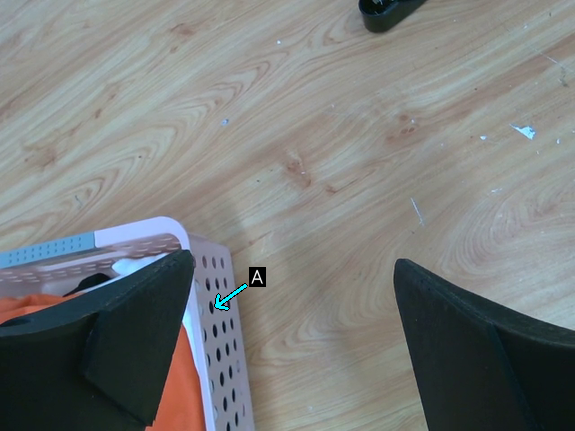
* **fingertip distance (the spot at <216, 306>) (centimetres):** 10.6
